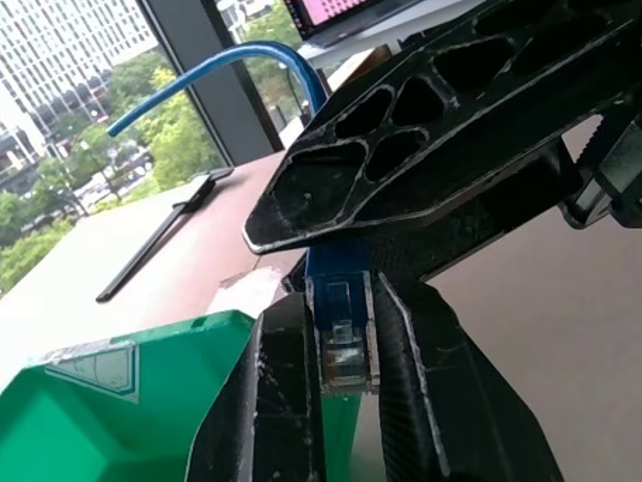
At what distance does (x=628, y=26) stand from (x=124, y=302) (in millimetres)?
483

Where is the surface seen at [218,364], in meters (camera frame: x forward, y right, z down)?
(0.250, -0.047, 0.057)

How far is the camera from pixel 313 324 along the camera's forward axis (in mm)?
83

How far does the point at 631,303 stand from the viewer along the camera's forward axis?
257 millimetres

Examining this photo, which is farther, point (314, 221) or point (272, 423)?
point (314, 221)

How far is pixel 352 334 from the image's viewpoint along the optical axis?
0.304ft

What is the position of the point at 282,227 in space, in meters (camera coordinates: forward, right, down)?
(0.094, -0.007, -0.002)

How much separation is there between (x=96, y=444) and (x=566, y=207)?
28.9cm

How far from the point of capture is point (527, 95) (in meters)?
0.09

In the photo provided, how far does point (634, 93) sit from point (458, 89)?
0.090 feet

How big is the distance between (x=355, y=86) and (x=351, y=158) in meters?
0.01

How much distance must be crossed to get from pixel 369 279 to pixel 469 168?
2.3cm

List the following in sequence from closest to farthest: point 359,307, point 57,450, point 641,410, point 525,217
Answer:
point 359,307, point 525,217, point 641,410, point 57,450

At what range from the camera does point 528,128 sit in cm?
8.8

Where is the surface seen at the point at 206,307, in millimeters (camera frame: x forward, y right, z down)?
(423, -89, 52)

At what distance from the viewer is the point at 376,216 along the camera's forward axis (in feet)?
0.29

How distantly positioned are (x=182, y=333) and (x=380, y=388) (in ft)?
0.57

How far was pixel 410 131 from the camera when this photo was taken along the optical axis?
3.49 inches

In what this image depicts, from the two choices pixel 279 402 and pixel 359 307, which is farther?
pixel 359 307

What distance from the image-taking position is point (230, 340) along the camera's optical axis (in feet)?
0.79

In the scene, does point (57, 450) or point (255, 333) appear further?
point (57, 450)

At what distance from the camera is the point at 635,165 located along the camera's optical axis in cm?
9.2

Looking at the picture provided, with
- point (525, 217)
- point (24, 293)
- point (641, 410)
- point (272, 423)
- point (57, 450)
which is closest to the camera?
point (272, 423)
